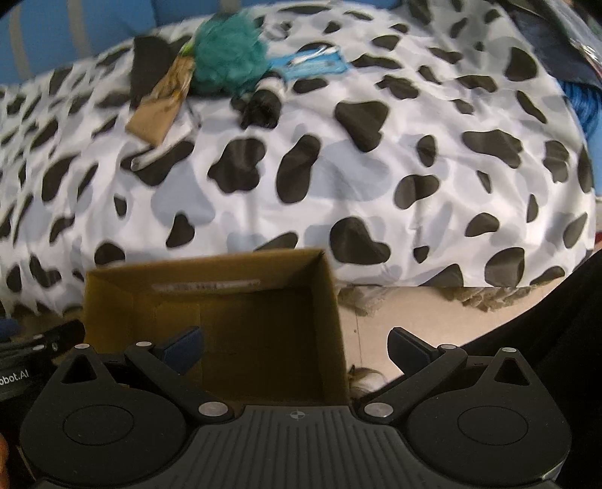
In this image, the depth of point 509,152 is roughly 27.7 centimeters.
In this image, the depth of point 451,303 is roughly 57.4 centimeters.
The direct distance between point 292,443 and point 509,152 works out to 41.0 centimeters.
In this photo, of point 83,125 and point 474,359, the one closer to the camera is point 474,359.
The camera depth at point 497,265 is 31.9 centimeters.
Depth comparison of point 292,443 and point 318,125: the farther is point 318,125.
